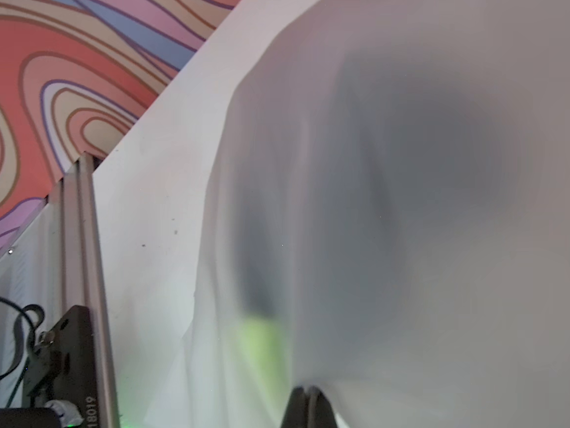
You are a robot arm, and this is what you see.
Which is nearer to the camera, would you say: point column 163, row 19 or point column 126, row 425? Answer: point column 126, row 425
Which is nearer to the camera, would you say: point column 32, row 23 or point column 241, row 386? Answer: point column 241, row 386
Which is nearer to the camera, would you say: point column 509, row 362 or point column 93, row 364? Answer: point column 509, row 362
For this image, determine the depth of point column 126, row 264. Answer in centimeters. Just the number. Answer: 28.2
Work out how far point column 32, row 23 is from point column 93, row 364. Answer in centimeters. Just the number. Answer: 30.3
